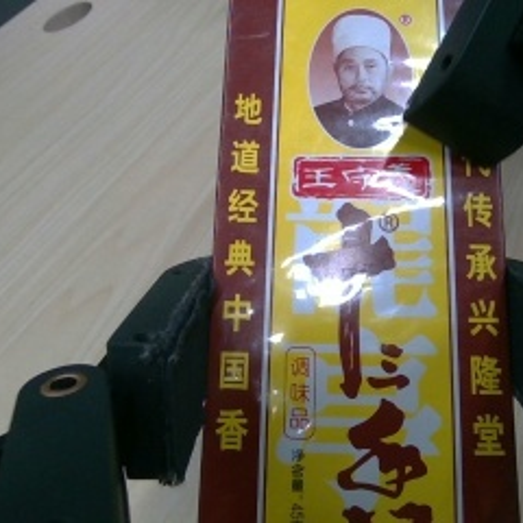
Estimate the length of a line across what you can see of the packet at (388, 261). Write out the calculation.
Physical span ≈ 5.1 cm
Endpoints: (214, 261), (504, 261)
Span in pixels = 504 - 214 = 290 px
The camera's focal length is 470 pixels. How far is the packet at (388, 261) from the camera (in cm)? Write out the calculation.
Depth = focal length × physical span / span in pixels = 470 × 5.1 / 290 = 8.3 cm
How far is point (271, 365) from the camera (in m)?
0.081
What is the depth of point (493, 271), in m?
0.083
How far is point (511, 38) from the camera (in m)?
0.071
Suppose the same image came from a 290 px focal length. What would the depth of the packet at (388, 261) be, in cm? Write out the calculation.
Depth = focal length × physical span / span in pixels = 290 × 5.1 / 290 = 5.1 cm
